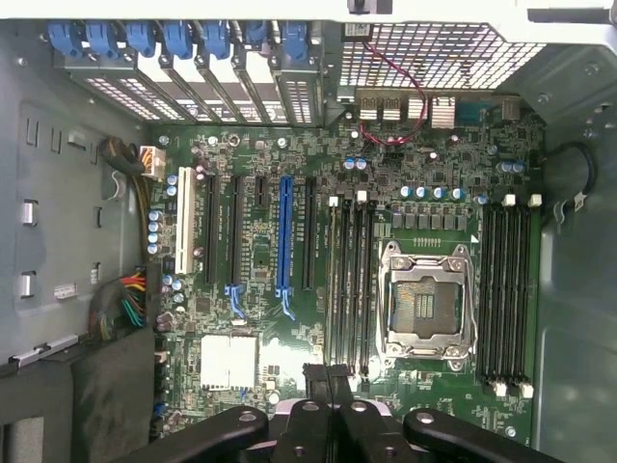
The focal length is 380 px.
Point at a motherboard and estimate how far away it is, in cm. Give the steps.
Pixel: (326, 246)
Edges: (162, 266), (537, 277)
Apparent size = √((537 - 162)² + (277 - 266)²) = 375 px
Actual size ≈ 30.7 cm
Distance from the camera = focal length × actual size / apparent size = 380 × 30.7 / 375 = 31.1 cm
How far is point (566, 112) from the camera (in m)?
0.24
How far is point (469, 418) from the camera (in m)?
0.31
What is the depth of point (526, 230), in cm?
30.3
